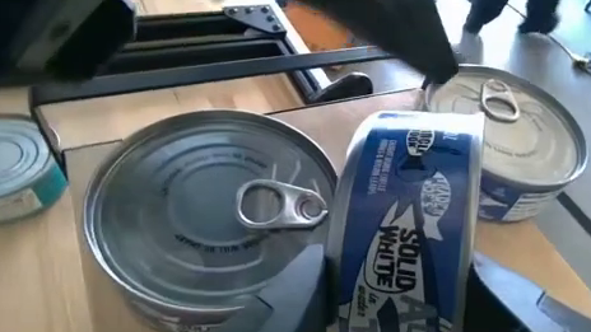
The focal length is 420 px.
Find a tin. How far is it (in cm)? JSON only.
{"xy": [212, 190], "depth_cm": 14.2}
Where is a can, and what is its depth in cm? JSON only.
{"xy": [534, 157], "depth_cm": 19.3}
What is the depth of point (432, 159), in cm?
9.5
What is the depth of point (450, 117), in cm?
10.5
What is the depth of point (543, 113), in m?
0.219
